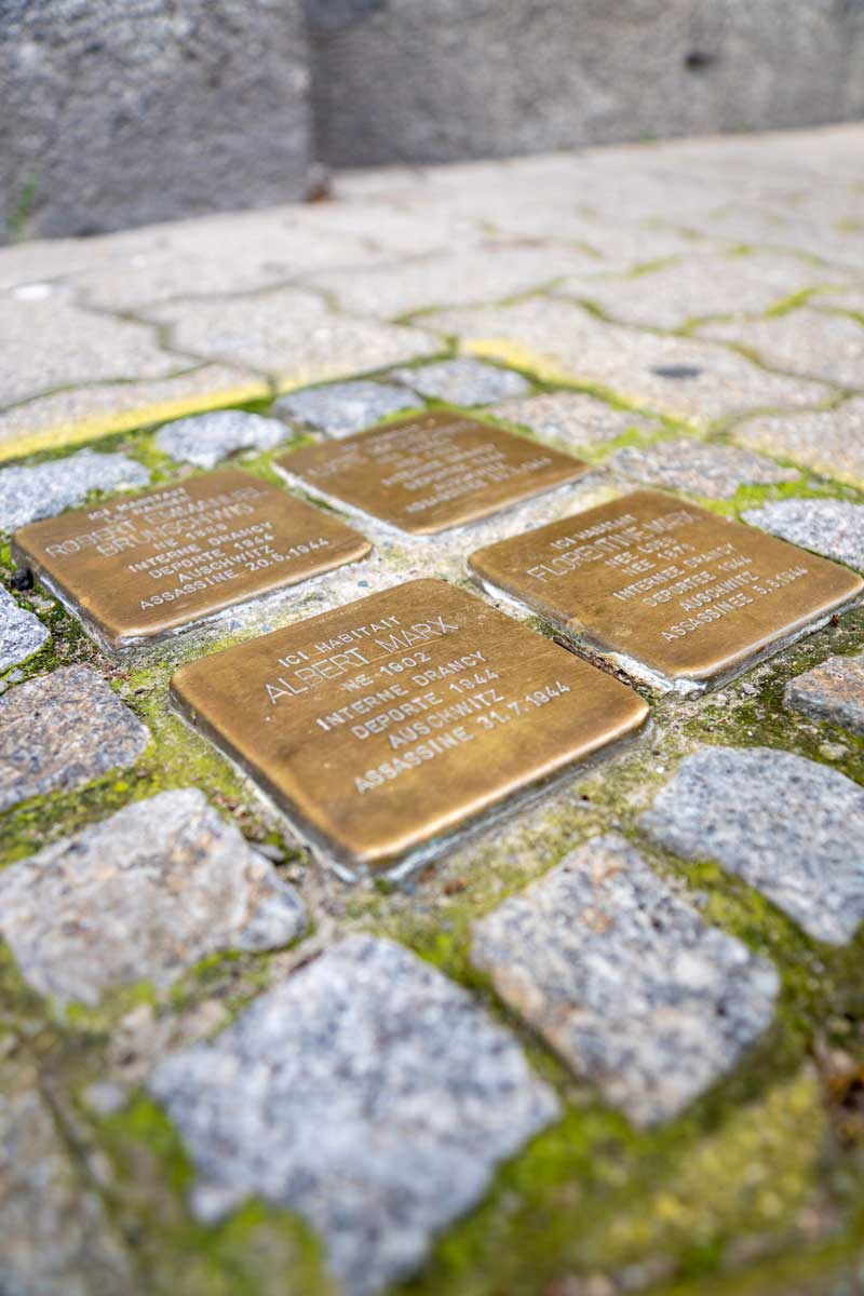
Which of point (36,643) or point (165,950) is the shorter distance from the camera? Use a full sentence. Weighing point (36,643) against point (165,950) for camera distance, the nearer is point (165,950).
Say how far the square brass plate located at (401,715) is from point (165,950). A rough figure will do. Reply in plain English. Straight-line distance, the square brass plate located at (401,715) to point (165,950): 0.08m.
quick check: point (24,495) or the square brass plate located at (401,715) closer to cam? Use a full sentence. Between the square brass plate located at (401,715) and point (24,495), the nearer to the camera turns out to be the square brass plate located at (401,715).
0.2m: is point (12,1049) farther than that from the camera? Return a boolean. True
